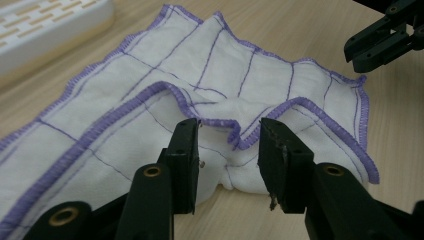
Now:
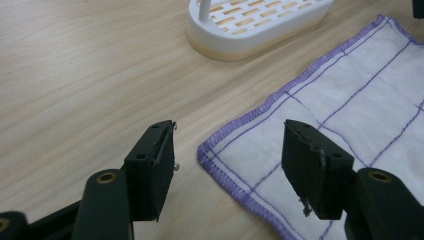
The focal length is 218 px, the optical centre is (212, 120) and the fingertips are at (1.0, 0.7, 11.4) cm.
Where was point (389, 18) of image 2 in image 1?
[174, 6]
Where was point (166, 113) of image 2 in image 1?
out of view
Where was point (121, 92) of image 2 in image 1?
out of view
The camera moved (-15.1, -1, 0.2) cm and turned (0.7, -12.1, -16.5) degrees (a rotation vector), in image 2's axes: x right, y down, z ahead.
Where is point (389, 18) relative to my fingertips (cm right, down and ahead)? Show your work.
Match in image 1: (174, 6)
Lens distortion: small
Corrected for the turn = (174, 6) rotated by (-0.7, 12.1, 16.5) degrees = (253, 10)
Shift in x = 253 - 389 = -136 px
Pixels from centre = 253 - 212 = 41 px
Depth = (focal length * move right - pixels from centre * move ahead) / shift = (218 * (-15.1) - 41 * 0.2) / (-136) = (-3291.8 - 8.2) / (-136) = -3300 / (-136) = 24.3 cm
Right of the camera ≈ 20.0 cm
Down from the camera ≈ -11.5 cm
Offset = (right, down, depth) - fingertips = (20.0, -11.5, 24.3) - (1.0, 0.7, 11.4) = (19.0, -12.2, 12.9) cm
Between the fingers? no
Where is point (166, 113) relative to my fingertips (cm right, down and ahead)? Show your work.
Match in image 1: out of view, so can't triangulate
Depth by eye ≈ 15.4 cm
Right of the camera = (x - centre x) * depth / focal length = (166 - 212) * 15.4 / 218 = -3.2 cm
Down from the camera = (y - centre y) * depth / focal length = (113 - 120) * 15.4 / 218 = -0.5 cm
Offset = (right, down, depth) - fingertips = (-3.2, -0.5, 15.4) - (1.0, 0.7, 11.4) = (-4.2, -1.2, 4.0) cm
Between the fingers? no
